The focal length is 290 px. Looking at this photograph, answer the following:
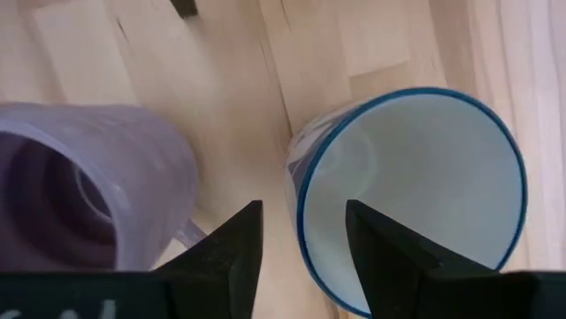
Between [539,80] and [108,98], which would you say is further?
[539,80]

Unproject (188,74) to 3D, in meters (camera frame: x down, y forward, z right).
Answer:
(-0.055, 0.183, -0.059)

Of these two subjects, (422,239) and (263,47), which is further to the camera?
(263,47)

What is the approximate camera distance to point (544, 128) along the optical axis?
21.8 centimetres

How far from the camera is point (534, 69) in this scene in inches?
8.23

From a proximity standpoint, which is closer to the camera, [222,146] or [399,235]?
[399,235]

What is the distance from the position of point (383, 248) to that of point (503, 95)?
205 mm

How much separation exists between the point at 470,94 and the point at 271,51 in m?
0.15

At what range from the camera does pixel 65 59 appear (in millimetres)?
173

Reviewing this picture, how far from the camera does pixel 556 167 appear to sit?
0.737 feet

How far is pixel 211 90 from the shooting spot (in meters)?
0.19

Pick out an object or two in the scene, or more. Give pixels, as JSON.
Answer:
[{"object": "lilac mug", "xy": [88, 185]}, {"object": "patterned white mug", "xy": [416, 185]}]

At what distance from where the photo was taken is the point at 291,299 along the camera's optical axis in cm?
21.6

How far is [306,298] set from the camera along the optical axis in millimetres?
218

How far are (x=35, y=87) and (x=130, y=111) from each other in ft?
0.23

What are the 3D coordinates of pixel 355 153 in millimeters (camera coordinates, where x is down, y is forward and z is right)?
(-5, 197, 52)

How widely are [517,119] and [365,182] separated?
128mm

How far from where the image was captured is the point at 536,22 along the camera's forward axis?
0.20 metres
